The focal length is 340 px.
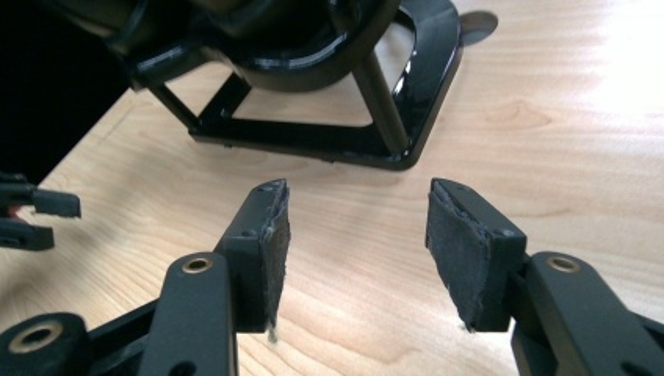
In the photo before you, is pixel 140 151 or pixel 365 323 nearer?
pixel 365 323

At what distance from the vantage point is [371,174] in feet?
0.816

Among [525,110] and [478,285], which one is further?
[525,110]

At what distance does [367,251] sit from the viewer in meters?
0.216

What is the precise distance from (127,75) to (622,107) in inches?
13.97

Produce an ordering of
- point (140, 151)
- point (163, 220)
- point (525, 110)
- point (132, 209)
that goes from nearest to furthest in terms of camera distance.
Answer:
point (525, 110) → point (163, 220) → point (132, 209) → point (140, 151)

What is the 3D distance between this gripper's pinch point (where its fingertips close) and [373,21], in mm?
104

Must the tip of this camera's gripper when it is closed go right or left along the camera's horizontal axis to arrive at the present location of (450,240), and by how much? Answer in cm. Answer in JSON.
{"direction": "right", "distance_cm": 2.2}

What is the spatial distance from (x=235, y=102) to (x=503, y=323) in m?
0.364

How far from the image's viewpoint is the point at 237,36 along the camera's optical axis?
200 mm

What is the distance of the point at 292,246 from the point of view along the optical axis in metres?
0.243

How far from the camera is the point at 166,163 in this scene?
1.272 ft

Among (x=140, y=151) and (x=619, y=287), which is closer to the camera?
(x=619, y=287)

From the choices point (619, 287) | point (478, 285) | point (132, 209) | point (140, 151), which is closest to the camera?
point (478, 285)

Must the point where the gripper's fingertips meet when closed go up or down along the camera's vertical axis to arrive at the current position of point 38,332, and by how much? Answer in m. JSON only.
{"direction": "down", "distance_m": 0.016}

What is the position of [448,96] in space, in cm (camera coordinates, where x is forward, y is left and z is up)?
(26.1, -9.0, 7.0)

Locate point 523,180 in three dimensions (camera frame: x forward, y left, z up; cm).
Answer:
(19.8, -11.2, 0.4)

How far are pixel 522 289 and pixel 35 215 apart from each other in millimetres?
591

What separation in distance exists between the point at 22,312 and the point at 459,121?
45.2 cm

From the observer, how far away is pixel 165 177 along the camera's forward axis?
1.219ft

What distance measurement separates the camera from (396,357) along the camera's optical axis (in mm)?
174

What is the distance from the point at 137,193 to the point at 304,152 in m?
0.220

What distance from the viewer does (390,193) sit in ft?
0.765

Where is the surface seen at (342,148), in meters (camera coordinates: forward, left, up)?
(0.261, -0.008, 0.030)

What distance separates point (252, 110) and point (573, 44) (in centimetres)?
28.8

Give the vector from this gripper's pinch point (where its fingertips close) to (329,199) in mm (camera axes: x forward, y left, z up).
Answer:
(140, 10, -2)

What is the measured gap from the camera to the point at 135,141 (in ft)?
1.498
